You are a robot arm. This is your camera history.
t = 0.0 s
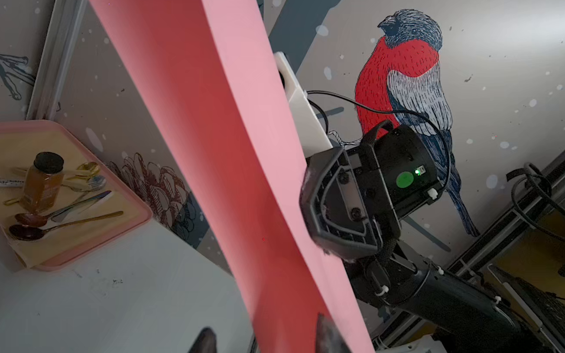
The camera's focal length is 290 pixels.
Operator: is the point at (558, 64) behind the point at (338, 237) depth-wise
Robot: Yep
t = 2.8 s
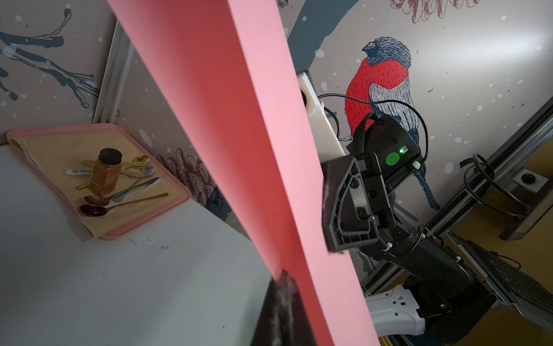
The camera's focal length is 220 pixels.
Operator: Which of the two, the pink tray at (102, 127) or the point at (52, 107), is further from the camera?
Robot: pink tray at (102, 127)
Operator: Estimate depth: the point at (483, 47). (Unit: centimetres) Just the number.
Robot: 47.8
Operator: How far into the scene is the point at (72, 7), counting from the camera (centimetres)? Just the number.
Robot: 53.0
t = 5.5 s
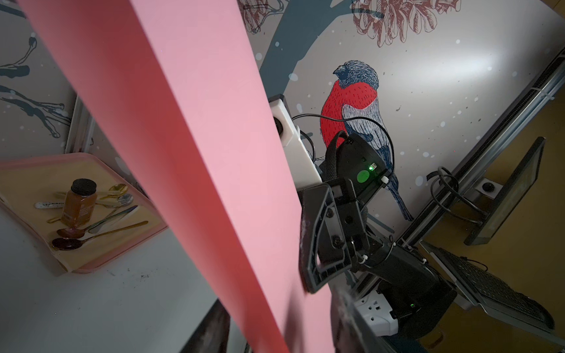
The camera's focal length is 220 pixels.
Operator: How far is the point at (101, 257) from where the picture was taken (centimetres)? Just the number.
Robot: 49.9
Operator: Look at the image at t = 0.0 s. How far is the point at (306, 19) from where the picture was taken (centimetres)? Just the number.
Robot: 57.3
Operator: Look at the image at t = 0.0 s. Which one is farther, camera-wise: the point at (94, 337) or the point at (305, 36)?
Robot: point at (305, 36)
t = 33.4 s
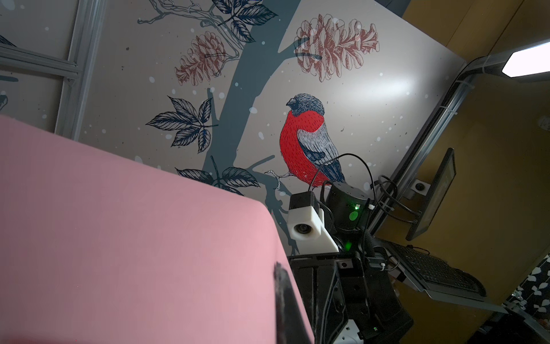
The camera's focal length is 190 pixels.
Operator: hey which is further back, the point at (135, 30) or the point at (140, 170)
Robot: point at (135, 30)
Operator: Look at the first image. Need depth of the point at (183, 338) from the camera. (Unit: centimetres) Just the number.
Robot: 52.3
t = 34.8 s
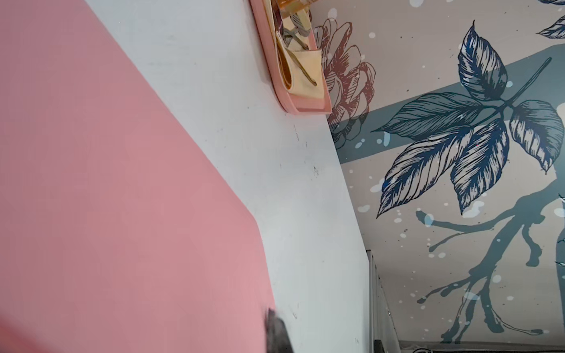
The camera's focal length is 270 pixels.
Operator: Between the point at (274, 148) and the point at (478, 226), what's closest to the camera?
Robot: point at (274, 148)
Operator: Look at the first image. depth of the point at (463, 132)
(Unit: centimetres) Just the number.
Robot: 59.4
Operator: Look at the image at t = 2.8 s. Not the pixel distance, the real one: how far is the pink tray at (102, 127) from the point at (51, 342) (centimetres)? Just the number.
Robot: 57.0
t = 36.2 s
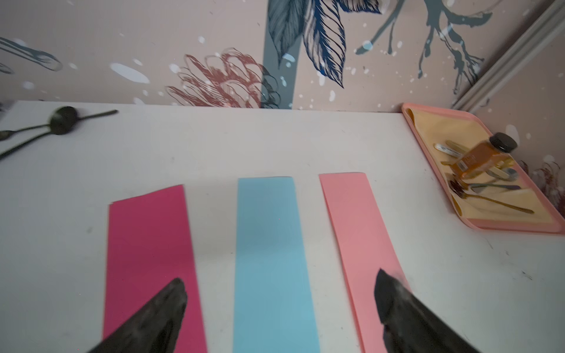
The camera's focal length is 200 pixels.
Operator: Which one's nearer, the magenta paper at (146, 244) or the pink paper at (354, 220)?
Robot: magenta paper
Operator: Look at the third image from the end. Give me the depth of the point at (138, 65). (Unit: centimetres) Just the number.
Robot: 57.6
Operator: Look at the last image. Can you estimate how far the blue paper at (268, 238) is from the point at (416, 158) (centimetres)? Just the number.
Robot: 41.4
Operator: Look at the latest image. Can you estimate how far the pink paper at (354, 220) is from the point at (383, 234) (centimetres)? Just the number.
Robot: 5.4
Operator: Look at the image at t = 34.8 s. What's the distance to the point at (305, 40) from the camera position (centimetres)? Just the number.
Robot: 47.1
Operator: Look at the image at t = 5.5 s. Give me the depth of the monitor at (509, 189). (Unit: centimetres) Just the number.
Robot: 42.5
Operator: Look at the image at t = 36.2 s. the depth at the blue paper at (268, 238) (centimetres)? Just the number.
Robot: 31.6
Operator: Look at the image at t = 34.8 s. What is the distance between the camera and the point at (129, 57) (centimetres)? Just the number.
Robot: 11.7
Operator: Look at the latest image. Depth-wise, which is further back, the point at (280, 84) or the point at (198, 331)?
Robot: point at (280, 84)
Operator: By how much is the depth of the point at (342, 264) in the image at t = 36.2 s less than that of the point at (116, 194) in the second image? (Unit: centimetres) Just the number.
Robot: 26.6
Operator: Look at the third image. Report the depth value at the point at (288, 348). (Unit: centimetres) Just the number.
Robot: 8.6
